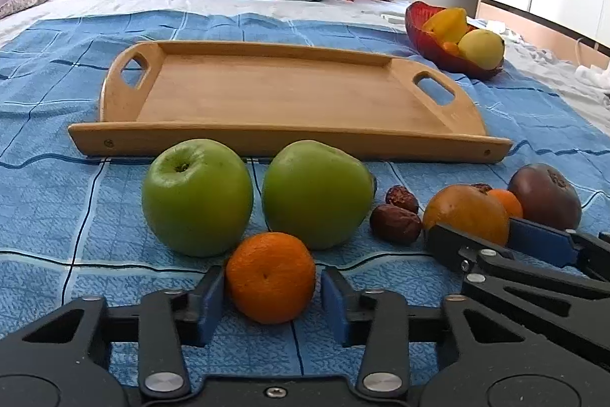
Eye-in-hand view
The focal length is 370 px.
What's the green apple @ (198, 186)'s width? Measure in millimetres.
54 millimetres.

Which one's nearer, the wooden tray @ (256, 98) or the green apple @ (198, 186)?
The green apple.

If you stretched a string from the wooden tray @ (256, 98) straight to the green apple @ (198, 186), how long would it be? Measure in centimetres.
20.7 centimetres.

